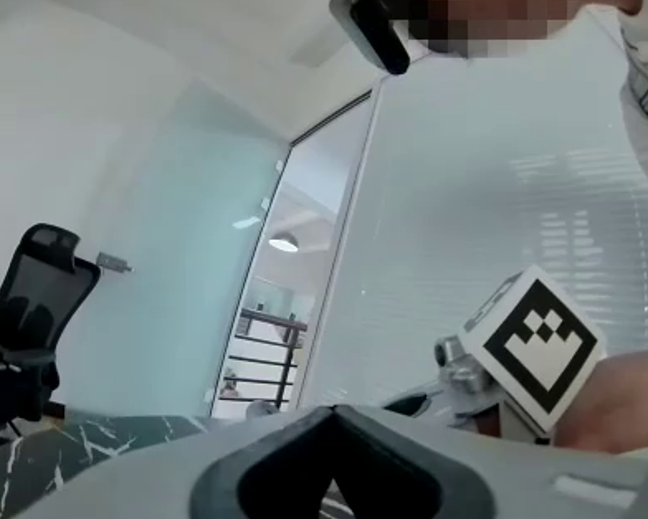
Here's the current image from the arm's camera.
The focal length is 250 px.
Prompt: How far does the camera sit from the point at [245, 169]? In m, please.
Response: 1.845 meters from the camera.

Prompt: the depth at the point at [395, 204]? In m, please.
Response: 0.907 meters from the camera.

Prompt: the point at [111, 357] or the point at [276, 362] nearer to camera
Response: The point at [111, 357], by the look of it.

Prompt: Distance from camera: which is greater, the point at [389, 321] or the point at [369, 114]?
Response: The point at [369, 114], I'd say.

Prompt: How far is the point at [561, 268] away from the point at [369, 114]? In m, please.
Response: approx 1.228 meters

